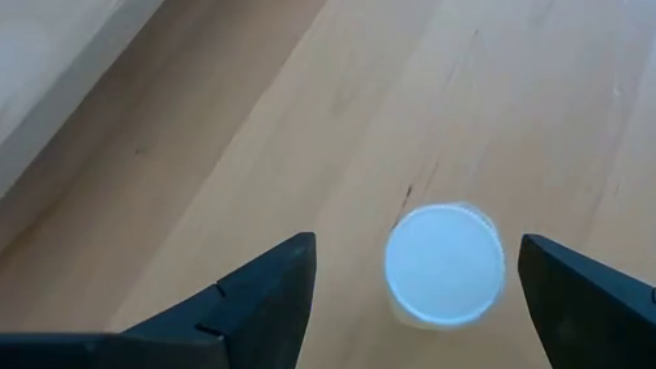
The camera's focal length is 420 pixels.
**Quick one: the white-capped bottle at (444, 266) or the table at (584, 103), which is farther out from the camera? Answer in a sentence.**
Comparing the table at (584, 103) with the white-capped bottle at (444, 266), the object at greater depth is the table.

**Width of the white-capped bottle at (444, 266) please. Round it. Answer in a sentence.**
To grasp the white-capped bottle at (444, 266), the gripper must open about 3 cm.

